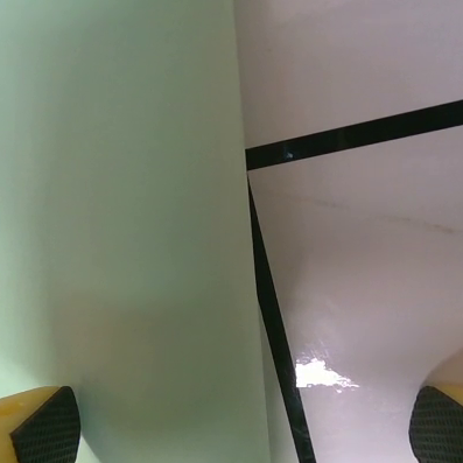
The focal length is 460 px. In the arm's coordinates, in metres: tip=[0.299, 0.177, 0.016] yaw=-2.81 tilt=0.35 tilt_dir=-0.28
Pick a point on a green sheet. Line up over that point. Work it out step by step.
Green sheet: at (64, 84)
Where the gripper would land: (258, 388)
Error right in the image ≈ -0.038 m
Error up in the image ≈ 0.064 m
Image right, in the arm's axes = (cos(yaw), sin(yaw)) = (cos(-2.81), sin(-2.81)) = (-0.946, -0.326)
Image up, in the arm's axes = (-sin(yaw), cos(yaw)) = (0.326, -0.946)
Move = error right × image right + error up × image up = -0.038 × (-0.946, -0.326) + 0.064 × (0.326, -0.946) = (0.057, -0.048) m
New position = tip + move = (0.299, 0.177) + (0.057, -0.048) = (0.356, 0.129) m
Distance to move = √(0.057² + (-0.048)²) = 0.075 m
Lined up before the move (within 0.02 m)? 0.075 ≥ 0.02, so no
